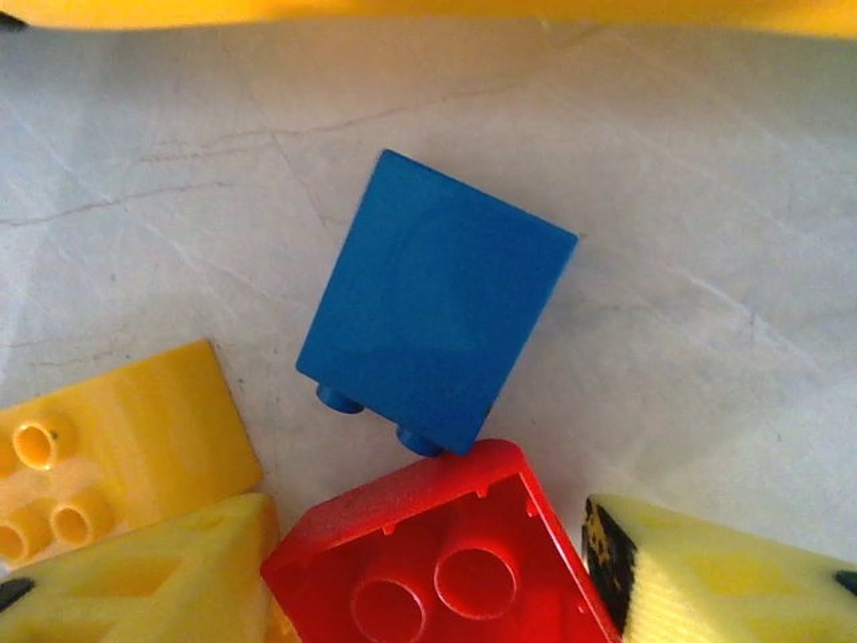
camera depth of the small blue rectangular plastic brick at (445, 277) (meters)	0.08
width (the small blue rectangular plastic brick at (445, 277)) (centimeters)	3
